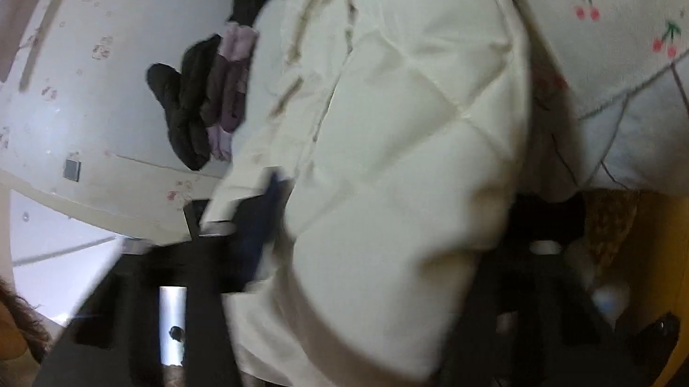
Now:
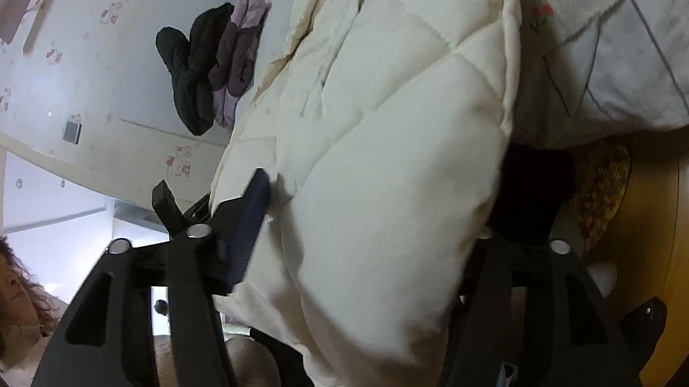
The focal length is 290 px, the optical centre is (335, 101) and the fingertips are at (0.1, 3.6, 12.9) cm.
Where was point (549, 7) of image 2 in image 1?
[561, 78]
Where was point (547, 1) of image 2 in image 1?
[559, 70]
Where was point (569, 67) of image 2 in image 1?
[581, 144]
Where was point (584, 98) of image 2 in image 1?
[597, 172]
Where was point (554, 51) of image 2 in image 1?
[565, 128]
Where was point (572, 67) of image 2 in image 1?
[584, 144]
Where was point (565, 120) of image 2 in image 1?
[573, 188]
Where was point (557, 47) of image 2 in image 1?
[568, 125]
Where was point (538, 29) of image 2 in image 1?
[546, 105]
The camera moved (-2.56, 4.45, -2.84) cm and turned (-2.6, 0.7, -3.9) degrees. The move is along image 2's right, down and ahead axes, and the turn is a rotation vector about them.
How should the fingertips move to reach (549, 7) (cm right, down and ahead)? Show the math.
Same point in image 1: (561, 78)
Lens distortion: too large to triangulate
Depth ≈ 12.0 cm
Right of the camera ≈ 11.7 cm
Down from the camera ≈ -5.2 cm
From the fingertips = (right, down, depth) − fingertips = (11.7, -5.2, 12.0) − (0.1, 3.6, 12.9) = (11.6, -8.8, -0.9) cm
Between the fingers? no
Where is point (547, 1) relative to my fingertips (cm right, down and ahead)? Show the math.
Same point in image 1: (559, 70)
Lens distortion: too large to triangulate
Depth ≈ 12.0 cm
Right of the camera ≈ 11.7 cm
Down from the camera ≈ -5.5 cm
From the fingertips = (right, down, depth) − fingertips = (11.7, -5.5, 12.0) − (0.1, 3.6, 12.9) = (11.6, -9.1, -0.9) cm
Between the fingers? no
